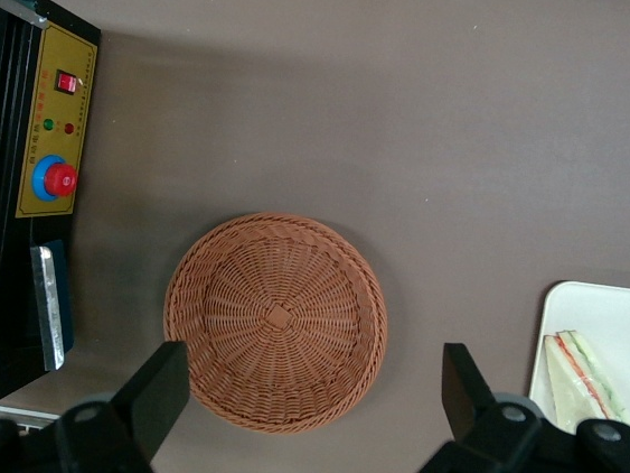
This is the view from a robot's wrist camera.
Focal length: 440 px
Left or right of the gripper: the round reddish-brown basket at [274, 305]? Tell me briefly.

left

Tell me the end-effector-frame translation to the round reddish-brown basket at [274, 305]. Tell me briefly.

Move 9.0 cm left, 14.9 cm down and 41.3 cm forward.

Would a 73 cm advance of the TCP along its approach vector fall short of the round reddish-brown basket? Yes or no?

No

